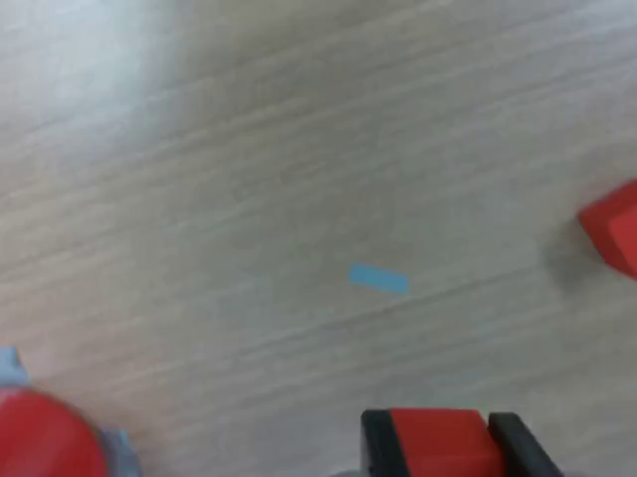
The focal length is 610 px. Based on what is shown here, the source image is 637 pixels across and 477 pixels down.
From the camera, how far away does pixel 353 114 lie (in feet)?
0.73

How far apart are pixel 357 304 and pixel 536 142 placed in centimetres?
9.0

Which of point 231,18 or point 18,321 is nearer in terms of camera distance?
point 231,18

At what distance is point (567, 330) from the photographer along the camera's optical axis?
24.1cm

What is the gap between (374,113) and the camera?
222mm

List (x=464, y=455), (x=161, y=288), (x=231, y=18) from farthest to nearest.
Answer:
(x=161, y=288)
(x=231, y=18)
(x=464, y=455)

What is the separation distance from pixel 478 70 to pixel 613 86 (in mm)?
49

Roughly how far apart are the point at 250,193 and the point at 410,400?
105 mm

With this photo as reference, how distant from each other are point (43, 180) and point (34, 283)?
0.04 meters

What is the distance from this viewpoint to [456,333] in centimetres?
24.0

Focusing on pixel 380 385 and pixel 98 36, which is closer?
pixel 98 36

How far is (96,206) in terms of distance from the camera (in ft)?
0.75

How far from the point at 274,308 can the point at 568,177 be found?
0.398 feet

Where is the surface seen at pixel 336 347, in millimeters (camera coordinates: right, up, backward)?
(8, -42, -241)

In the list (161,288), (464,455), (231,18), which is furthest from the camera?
(161,288)

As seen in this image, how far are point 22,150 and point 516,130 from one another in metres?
0.18

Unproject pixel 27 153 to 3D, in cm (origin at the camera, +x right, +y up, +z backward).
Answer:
(-10.5, 3.2, -22.3)

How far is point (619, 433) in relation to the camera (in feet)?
0.82

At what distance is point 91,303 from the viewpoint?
236 mm

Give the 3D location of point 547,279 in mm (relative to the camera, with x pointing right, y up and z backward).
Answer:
(89, -15, -236)

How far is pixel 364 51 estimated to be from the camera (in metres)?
0.22

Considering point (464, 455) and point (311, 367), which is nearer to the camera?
point (464, 455)

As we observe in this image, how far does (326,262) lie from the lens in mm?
234
